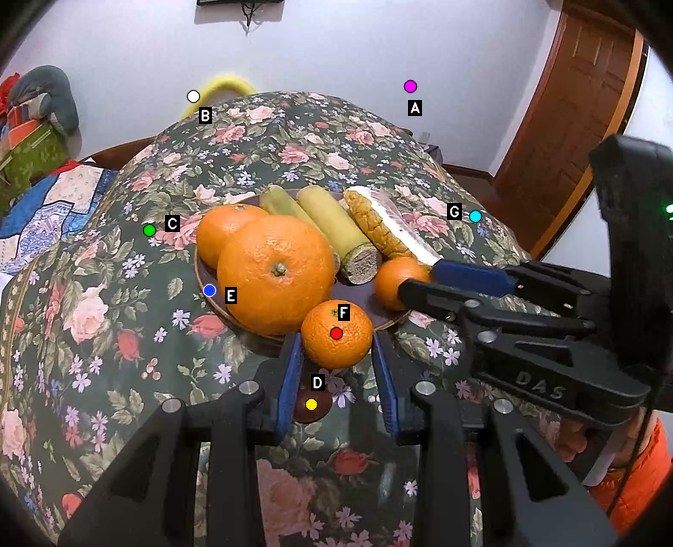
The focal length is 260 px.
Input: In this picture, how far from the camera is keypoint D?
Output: 13.1 cm
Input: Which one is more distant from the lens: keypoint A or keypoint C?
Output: keypoint A
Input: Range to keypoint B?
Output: 93.4 cm
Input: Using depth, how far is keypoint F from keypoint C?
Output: 20.9 cm
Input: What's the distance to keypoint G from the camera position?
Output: 33.5 cm
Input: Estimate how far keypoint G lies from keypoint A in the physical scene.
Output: 138.5 cm
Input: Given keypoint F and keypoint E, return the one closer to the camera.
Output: keypoint F
